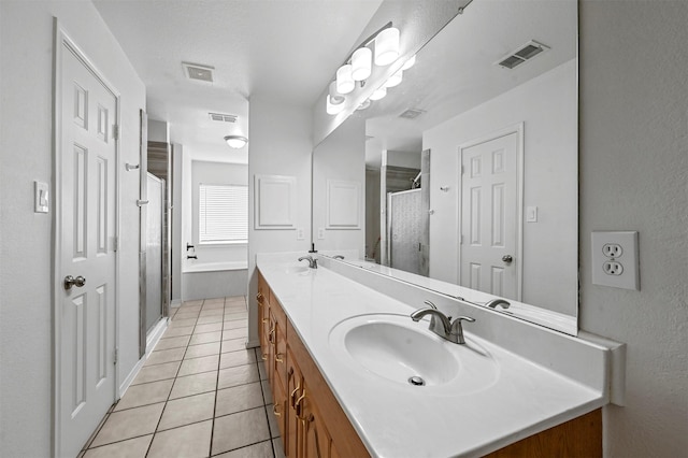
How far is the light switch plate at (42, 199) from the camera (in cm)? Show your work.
Opposite edges: (41, 182), (42, 213)
True span ≈ 12.4 cm
Span in pixels = sqrt((42 - 41)^2 + (213 - 182)^2) = 31 px
Focal length ≈ 280 px
Depth = focal length * true span / span in pixels = 280 * 12.4 / 31 = 112.0 cm
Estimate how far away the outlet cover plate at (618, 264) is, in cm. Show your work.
Opposite edges: (615, 230), (615, 288)
True span ≈ 12.1 cm
Span in pixels = 288 - 230 = 58 px
Depth = focal length * true span / span in pixels = 280 * 12.1 / 58 = 58.4 cm
